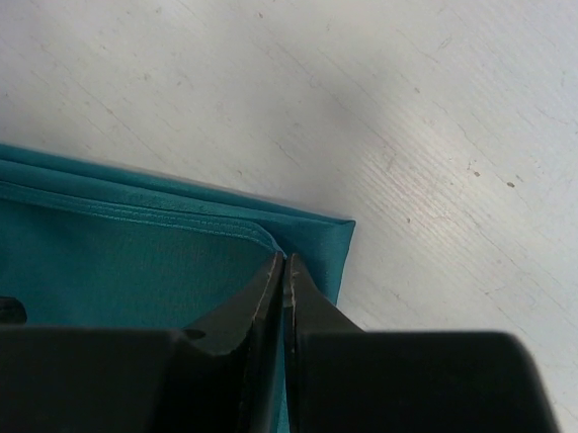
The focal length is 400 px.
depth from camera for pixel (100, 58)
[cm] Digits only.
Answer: 17
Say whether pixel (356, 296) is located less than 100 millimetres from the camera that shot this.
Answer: nope
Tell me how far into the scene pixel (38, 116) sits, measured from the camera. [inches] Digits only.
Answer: 7
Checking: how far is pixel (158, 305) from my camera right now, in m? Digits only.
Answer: 0.20
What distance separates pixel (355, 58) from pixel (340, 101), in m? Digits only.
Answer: 0.02
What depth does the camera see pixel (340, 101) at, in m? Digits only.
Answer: 0.17
